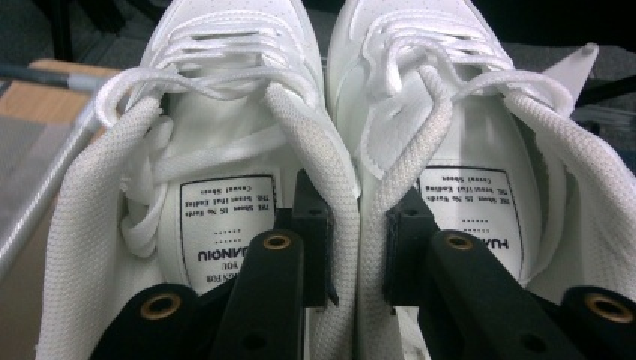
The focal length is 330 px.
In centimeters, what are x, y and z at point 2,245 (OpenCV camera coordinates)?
(-32.1, 6.6, 32.9)

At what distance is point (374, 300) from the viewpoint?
8.6 cm

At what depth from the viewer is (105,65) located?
1227mm

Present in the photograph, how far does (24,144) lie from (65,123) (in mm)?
48

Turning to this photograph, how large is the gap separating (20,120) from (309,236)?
1.639 ft

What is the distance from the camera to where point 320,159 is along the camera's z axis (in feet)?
0.298

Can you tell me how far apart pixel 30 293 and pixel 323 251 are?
1.212ft

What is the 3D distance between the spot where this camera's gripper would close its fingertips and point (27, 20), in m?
1.880

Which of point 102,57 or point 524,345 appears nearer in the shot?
point 524,345

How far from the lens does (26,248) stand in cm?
32.8

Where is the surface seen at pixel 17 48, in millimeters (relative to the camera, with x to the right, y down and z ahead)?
(-1196, -523, 1289)

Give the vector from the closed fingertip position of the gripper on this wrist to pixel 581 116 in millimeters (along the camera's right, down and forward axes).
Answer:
(905, -230, 1008)

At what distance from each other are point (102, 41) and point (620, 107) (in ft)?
6.467

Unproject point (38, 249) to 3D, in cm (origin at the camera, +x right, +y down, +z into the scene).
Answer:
(-28.5, 7.1, 32.8)

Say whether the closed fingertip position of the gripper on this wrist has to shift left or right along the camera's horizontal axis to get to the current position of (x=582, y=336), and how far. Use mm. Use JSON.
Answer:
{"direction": "right", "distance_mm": 36}

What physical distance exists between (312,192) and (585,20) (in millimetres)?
1026

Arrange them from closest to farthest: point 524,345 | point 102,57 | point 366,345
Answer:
1. point 524,345
2. point 366,345
3. point 102,57

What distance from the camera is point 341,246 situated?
0.088 meters

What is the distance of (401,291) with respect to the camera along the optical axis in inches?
3.26

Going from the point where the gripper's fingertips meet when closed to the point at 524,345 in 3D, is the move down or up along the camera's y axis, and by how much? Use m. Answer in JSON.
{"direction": "down", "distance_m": 0.018}

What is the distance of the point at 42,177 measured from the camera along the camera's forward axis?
366mm

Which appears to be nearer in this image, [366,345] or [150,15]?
[366,345]

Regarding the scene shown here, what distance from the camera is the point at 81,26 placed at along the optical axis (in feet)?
4.316

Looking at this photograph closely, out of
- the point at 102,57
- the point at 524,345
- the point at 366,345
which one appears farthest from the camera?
the point at 102,57

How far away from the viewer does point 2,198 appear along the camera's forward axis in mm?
354

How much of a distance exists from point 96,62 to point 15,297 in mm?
1219

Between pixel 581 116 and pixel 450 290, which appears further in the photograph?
pixel 581 116
